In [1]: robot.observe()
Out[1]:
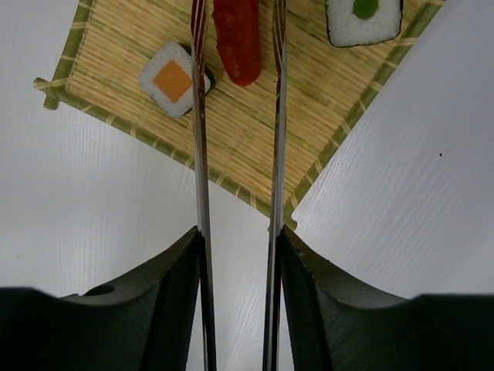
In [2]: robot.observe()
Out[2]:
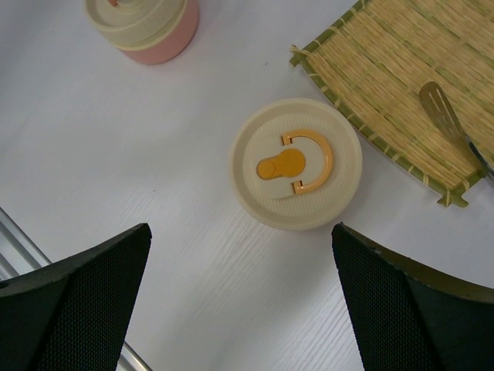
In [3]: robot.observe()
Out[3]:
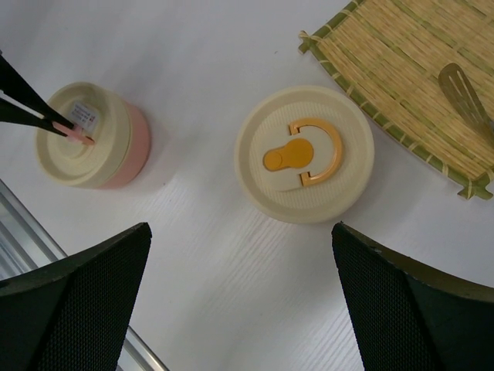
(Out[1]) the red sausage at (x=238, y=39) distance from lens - 18.8 cm
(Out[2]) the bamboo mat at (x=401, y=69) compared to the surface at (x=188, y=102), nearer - the bamboo mat at (x=401, y=69)
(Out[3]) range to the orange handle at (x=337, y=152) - 23.5 cm
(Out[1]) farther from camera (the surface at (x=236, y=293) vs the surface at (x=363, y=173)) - the surface at (x=236, y=293)
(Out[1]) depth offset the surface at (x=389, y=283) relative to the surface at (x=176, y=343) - 19.2 cm
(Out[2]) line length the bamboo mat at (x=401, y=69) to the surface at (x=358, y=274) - 26.8 cm
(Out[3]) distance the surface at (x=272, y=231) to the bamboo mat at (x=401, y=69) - 20.1 cm
